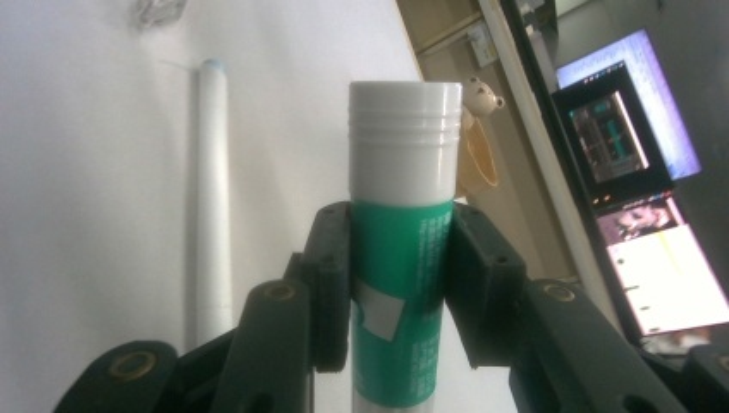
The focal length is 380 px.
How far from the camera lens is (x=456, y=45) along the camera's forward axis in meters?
1.71

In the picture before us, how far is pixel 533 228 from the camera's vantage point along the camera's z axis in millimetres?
1644

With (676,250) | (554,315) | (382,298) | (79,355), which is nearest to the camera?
(554,315)

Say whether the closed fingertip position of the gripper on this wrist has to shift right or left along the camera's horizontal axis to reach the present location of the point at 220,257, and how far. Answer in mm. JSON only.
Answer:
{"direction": "left", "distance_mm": 66}

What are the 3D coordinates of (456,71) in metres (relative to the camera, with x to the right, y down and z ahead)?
(0.429, -0.627, 1.732)

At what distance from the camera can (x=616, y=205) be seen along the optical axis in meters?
1.50

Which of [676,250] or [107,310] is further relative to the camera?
[676,250]

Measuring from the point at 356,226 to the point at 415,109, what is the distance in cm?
2.8

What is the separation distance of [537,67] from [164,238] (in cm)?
161.5

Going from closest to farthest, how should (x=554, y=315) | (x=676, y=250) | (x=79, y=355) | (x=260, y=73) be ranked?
(x=554, y=315) < (x=79, y=355) < (x=260, y=73) < (x=676, y=250)

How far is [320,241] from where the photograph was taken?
0.08 m

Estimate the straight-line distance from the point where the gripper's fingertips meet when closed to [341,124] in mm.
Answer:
190

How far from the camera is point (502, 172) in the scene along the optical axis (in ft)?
5.48

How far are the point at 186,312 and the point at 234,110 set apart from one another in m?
0.11

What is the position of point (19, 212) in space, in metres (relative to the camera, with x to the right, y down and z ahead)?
(-0.100, 0.002, 0.108)

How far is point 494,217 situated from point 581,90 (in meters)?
0.64

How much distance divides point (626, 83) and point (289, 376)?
72.33 inches

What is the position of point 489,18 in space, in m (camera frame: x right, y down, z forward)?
(0.513, -0.772, 1.523)

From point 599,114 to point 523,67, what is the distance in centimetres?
38.0

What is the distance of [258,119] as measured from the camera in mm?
209

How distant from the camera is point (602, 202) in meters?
1.52

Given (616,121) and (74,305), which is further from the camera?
(616,121)

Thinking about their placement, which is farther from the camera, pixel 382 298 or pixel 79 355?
pixel 79 355

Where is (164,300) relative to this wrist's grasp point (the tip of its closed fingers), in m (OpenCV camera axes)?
(-0.081, 0.027, 0.022)

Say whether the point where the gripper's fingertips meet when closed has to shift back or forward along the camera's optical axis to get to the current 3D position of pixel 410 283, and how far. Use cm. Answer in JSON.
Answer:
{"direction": "back", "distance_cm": 3.2}

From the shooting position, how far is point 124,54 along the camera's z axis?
0.15 metres

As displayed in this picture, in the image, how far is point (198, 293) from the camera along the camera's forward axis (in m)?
0.14
